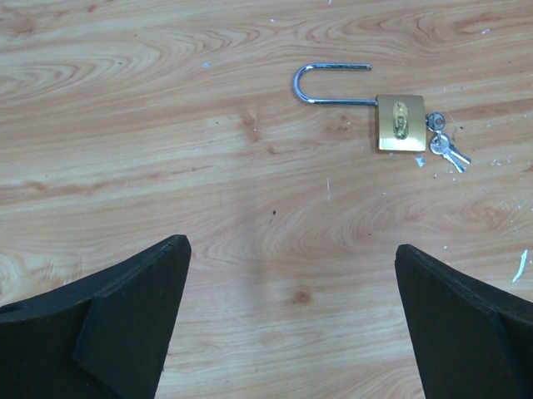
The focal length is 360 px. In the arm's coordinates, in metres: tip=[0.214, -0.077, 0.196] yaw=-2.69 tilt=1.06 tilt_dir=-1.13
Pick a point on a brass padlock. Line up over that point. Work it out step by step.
Brass padlock: at (400, 108)
Where the gripper would land: (290, 259)
Offset right in the image ≈ 0.102 m
Offset up in the image ≈ 0.143 m
Image right, in the arm's axes = (cos(yaw), sin(yaw)) = (cos(-2.69), sin(-2.69)) = (-0.900, -0.436)
Image up, in the arm's axes = (-sin(yaw), cos(yaw)) = (0.436, -0.900)
Move = offset right * image right + offset up * image up = 0.102 * (-0.900, -0.436) + 0.143 * (0.436, -0.900) = (-0.029, -0.173) m
Target = tip + move = (0.214, -0.077) + (-0.029, -0.173) = (0.185, -0.250) m
Distance to move = sqrt((-0.029)^2 + (-0.173)^2) = 0.175 m
Lined up to begin with (within 0.02 m)? 0.175 >= 0.02, so no
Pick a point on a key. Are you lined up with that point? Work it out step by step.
Key: at (440, 145)
Where the gripper would land: (290, 259)
Offset right in the image ≈ 0.144 m
Offset up in the image ≈ 0.114 m
Image right, in the arm's axes = (cos(yaw), sin(yaw)) = (cos(-2.69), sin(-2.69)) = (-0.900, -0.436)
Image up, in the arm's axes = (-sin(yaw), cos(yaw)) = (0.436, -0.900)
Move = offset right * image right + offset up * image up = 0.144 * (-0.900, -0.436) + 0.114 * (0.436, -0.900) = (-0.080, -0.165) m
Target = tip + move = (0.214, -0.077) + (-0.080, -0.165) = (0.134, -0.242) m
Distance to move = sqrt((-0.080)^2 + (-0.165)^2) = 0.183 m
Lined up (within 0.02 m)? 0.183 >= 0.02, so no
